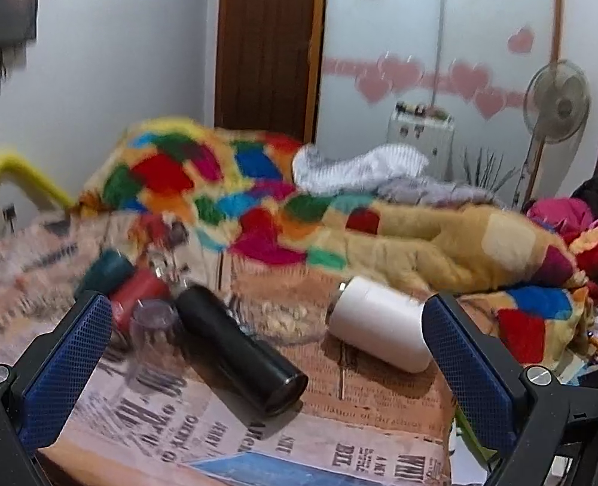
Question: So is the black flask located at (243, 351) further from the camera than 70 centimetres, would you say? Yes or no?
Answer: No.

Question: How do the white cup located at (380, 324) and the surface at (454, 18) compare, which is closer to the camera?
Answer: The white cup located at (380, 324) is closer.

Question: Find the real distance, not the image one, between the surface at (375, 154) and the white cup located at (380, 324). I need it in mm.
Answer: Around 854 millimetres, point to point.

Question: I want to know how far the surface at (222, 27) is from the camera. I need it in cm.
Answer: About 255.5 centimetres from the camera.

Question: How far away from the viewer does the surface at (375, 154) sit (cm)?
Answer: 116.5 centimetres or so.

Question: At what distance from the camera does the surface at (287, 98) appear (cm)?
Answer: The camera is 273.4 centimetres from the surface at (287, 98).

